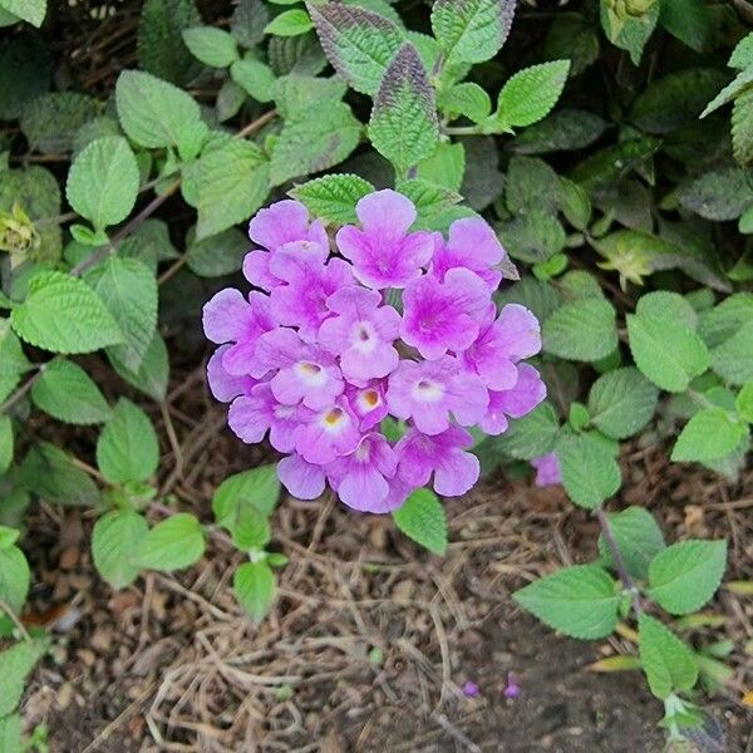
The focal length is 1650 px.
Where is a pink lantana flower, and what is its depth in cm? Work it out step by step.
Location: (385, 241)
Edges: (377, 191), (394, 286)
Span in the image = sqrt((394 - 377)^2 + (286 - 191)^2) = 97 px
True span: about 1.1 cm
Distance = focal length * true span / span in the image = 1650 * 1.1 / 97 = 18.7 cm
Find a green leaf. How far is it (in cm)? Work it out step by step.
Location: (404, 112)
Edges: (403, 172), (407, 43)
Span in the image = sqrt((407 - 403)^2 + (172 - 43)^2) = 129 px
True span: about 1.5 cm
Distance = focal length * true span / span in the image = 1650 * 1.5 / 129 = 19.2 cm
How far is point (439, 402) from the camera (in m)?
0.190
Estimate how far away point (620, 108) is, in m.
0.259
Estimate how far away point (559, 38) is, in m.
0.250
